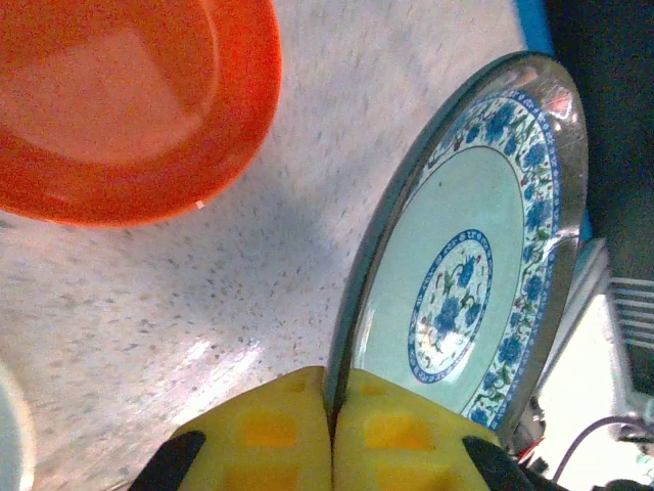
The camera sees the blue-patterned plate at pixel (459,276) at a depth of 0.139m.
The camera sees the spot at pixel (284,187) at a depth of 0.214m.
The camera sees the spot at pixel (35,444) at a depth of 0.154m.
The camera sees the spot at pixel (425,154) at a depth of 0.073m.
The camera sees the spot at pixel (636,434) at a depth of 0.570m.
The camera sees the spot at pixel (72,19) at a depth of 0.150m.
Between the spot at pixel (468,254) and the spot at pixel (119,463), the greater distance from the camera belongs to the spot at pixel (119,463).
